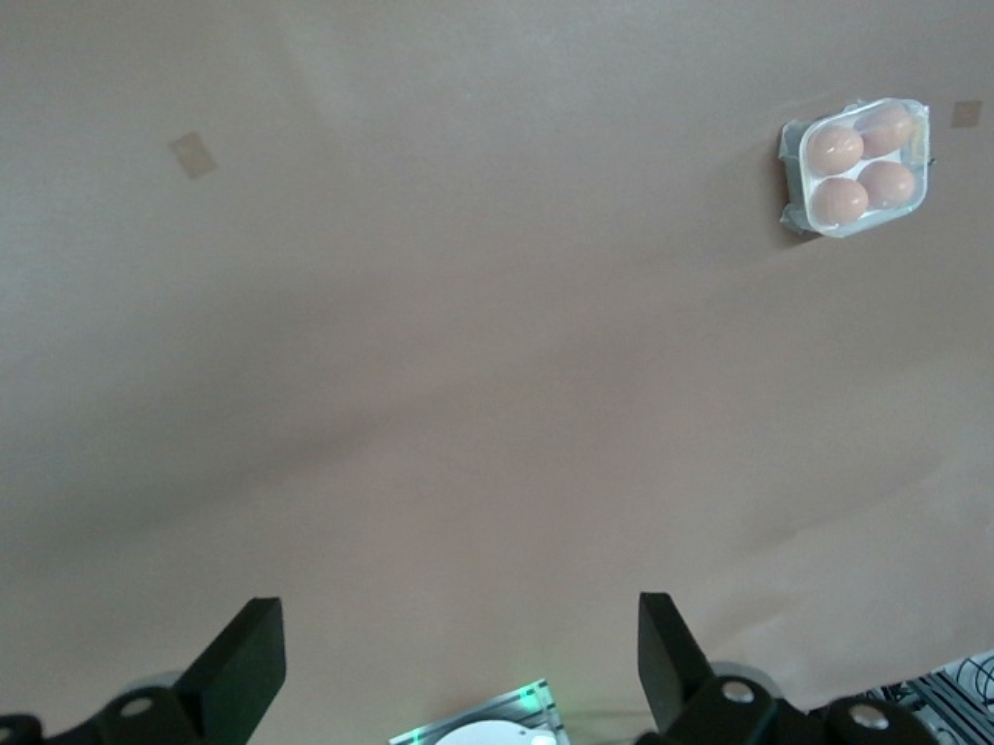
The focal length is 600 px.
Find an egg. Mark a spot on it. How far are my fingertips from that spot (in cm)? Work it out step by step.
Where the fingertips would meet: at (464, 606), depth ≈ 16.4 cm
Egg: at (833, 146), depth ≈ 50.1 cm
Ahead = object depth − fingertip depth = 50.1 − 16.4 = 33.7 cm
Right of the fingertips ≈ 28.9 cm
Down from the fingertips ≈ -25.8 cm
Total distance = √(ahead² + right² + down²) = √(33.7² + 28.9² + (-25.8)²) = 51.3 cm
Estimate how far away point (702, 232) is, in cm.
55.5
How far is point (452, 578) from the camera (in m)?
0.629
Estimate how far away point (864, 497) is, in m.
0.698
